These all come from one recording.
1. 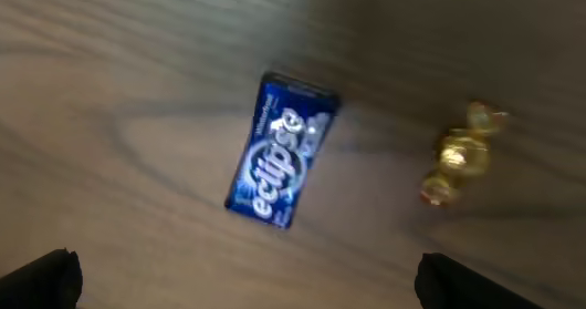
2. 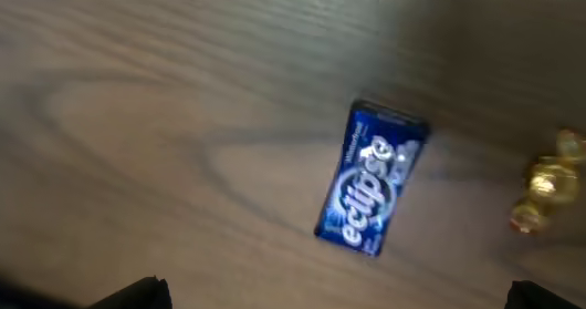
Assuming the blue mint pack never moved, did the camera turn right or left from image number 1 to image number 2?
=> left
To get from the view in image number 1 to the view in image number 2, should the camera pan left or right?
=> left
